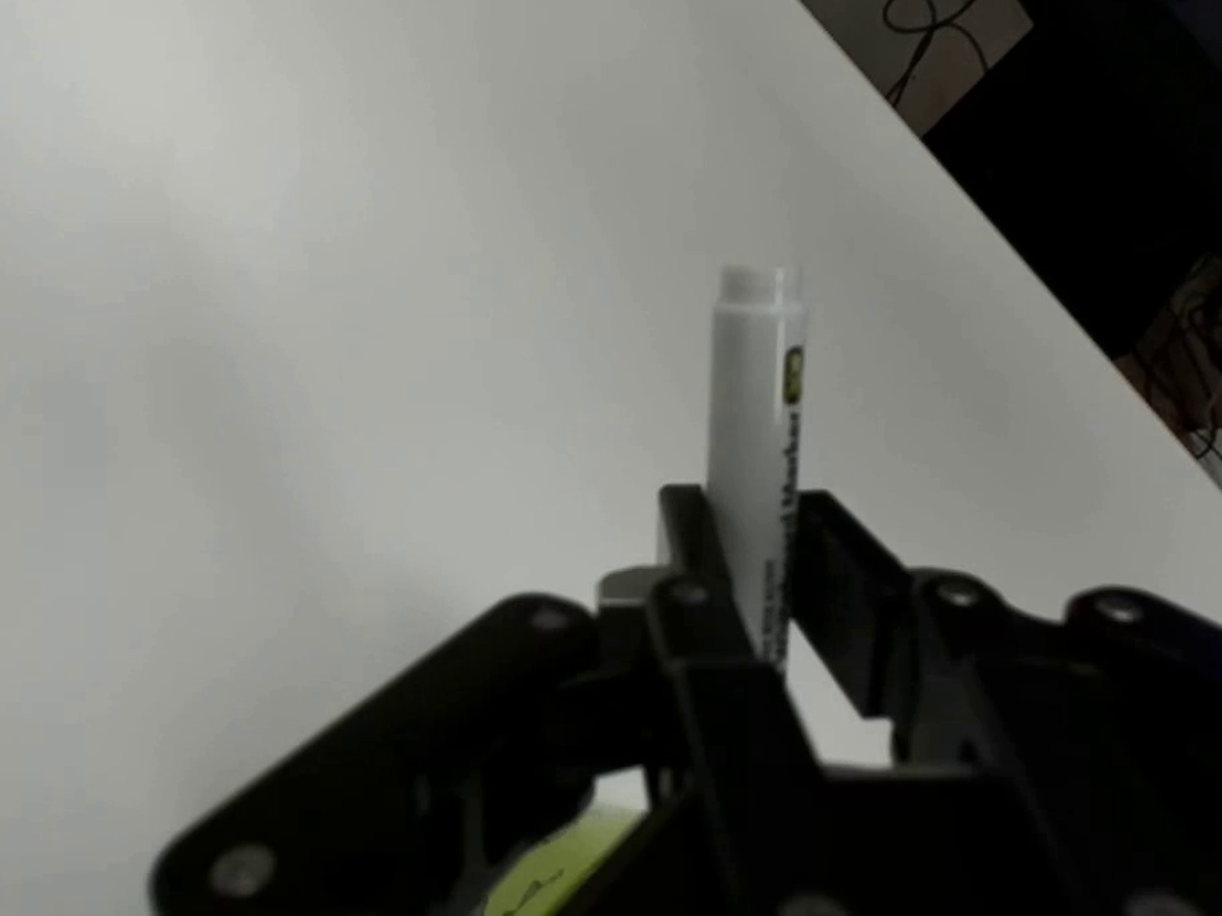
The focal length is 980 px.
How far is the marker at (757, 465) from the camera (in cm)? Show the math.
Actual size ≈ 1.5 cm
Edges: (708, 463), (796, 468)
Size in the image = √((796 - 708)² + (468 - 463)²) = 88 px
Depth = focal length × actual size / size in the image = 980 × 1.5 / 88 = 16.7 cm
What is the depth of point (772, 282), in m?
0.162
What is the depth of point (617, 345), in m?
0.340
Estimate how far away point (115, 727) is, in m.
0.266
